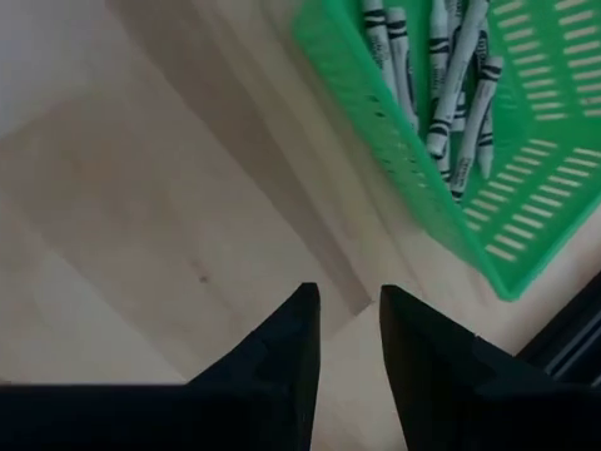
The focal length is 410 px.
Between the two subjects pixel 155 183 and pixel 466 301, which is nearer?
pixel 155 183

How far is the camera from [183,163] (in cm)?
16.1

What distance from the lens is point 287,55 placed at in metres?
0.167

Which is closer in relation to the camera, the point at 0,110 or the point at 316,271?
the point at 0,110

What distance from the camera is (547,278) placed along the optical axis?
0.270m

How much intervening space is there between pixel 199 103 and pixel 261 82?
2.6 cm

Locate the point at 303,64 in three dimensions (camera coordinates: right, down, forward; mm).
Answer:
(1, -67, 171)

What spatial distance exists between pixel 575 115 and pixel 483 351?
0.190 metres

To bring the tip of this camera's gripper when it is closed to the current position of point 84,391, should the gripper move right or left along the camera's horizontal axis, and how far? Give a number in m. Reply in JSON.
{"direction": "left", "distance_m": 0.033}

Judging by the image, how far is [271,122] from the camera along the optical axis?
0.171 m

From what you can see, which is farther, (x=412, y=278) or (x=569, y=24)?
(x=412, y=278)

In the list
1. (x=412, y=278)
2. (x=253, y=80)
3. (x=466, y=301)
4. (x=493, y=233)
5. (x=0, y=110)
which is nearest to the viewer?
(x=0, y=110)

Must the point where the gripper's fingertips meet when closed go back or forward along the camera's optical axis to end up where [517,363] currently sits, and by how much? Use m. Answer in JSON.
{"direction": "back", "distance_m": 0.046}

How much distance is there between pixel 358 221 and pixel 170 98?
10.0 cm

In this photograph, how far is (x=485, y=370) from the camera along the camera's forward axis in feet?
0.199

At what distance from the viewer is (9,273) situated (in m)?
0.147

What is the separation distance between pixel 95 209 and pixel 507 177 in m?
0.197

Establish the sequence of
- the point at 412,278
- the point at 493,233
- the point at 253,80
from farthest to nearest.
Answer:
the point at 412,278 → the point at 493,233 → the point at 253,80

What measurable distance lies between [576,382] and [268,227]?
26.4 centimetres

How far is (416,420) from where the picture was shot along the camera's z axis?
78mm

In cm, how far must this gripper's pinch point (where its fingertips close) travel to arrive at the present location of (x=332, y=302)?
9.8

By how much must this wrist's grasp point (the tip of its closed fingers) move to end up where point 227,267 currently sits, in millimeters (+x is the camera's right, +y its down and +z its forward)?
(-46, -1, 70)

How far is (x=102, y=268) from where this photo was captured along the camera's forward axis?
15.9 centimetres

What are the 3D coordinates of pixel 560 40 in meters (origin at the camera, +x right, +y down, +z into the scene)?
(0.118, -0.084, 0.181)

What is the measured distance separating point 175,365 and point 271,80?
0.128 m

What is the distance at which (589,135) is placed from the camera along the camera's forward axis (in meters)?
0.199

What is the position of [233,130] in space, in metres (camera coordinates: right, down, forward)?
(-0.027, -0.038, 0.166)
